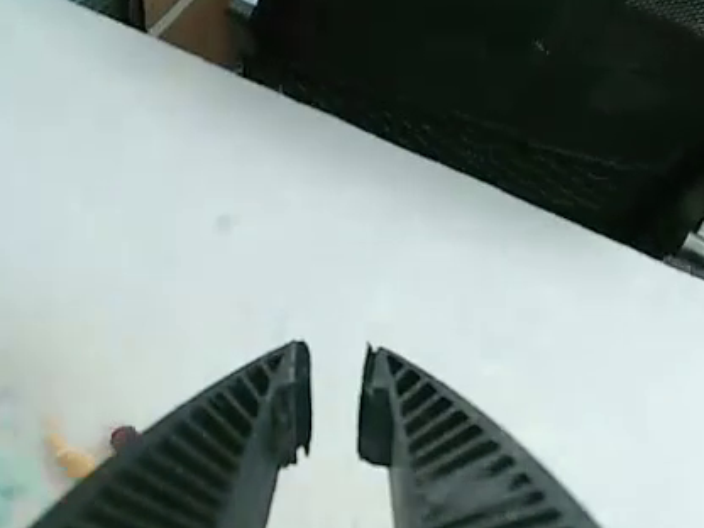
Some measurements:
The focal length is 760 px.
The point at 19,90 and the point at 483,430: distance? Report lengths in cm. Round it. approximately 50 cm
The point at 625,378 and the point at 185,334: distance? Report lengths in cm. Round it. approximately 27 cm
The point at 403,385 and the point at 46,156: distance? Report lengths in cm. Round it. approximately 42 cm
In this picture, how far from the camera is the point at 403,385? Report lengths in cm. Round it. approximately 13 cm
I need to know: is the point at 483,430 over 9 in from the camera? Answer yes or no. no
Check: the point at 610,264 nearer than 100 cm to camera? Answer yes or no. yes
